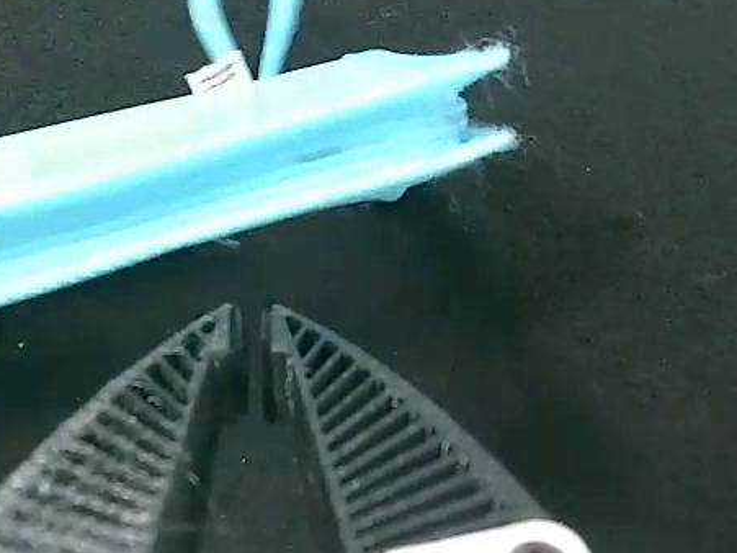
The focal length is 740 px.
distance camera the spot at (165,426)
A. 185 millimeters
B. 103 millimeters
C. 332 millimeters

B

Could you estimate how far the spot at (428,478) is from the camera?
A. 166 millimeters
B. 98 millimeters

B

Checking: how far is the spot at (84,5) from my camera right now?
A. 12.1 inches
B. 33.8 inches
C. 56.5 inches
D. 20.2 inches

A

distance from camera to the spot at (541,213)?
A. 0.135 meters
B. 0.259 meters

B

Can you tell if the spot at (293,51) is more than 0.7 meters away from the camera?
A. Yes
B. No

B

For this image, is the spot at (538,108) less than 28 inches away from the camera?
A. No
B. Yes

B

